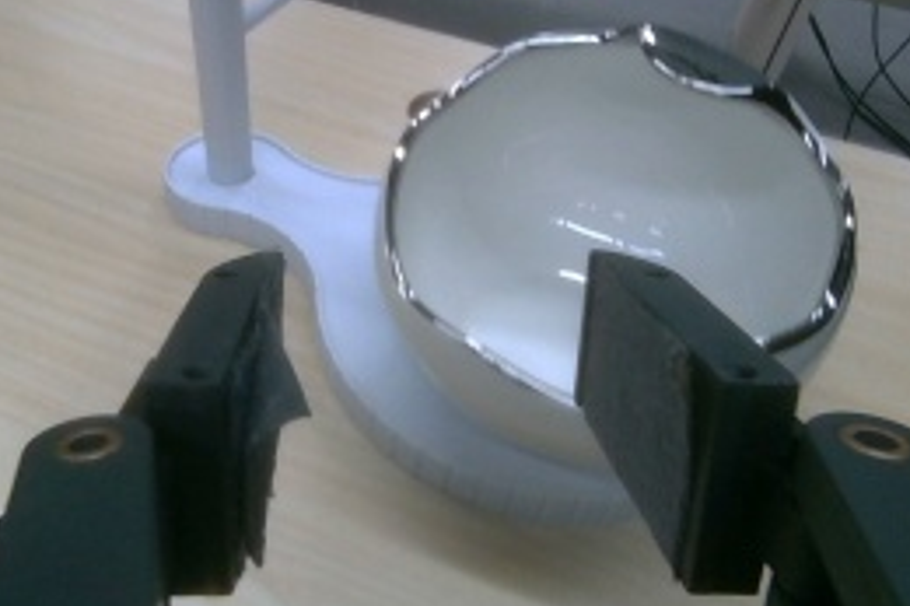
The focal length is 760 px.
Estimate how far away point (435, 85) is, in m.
0.418
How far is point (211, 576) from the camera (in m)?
0.075
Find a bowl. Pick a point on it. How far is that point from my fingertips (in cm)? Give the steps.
Where the fingertips would meet: pixel (423, 303), depth ~ 11.2 cm
Bowl: pixel (607, 145), depth ~ 25.5 cm
Forward = object depth - fingertip depth = 25.5 - 11.2 = 14.3 cm
Right of the fingertips ~ 7.3 cm
Down from the fingertips ~ -4.5 cm
Distance = sqrt(forward**2 + right**2 + down**2) = sqrt(14.3**2 + 7.3**2 + (-4.5)**2) = 16.7 cm
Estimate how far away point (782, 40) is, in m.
1.468
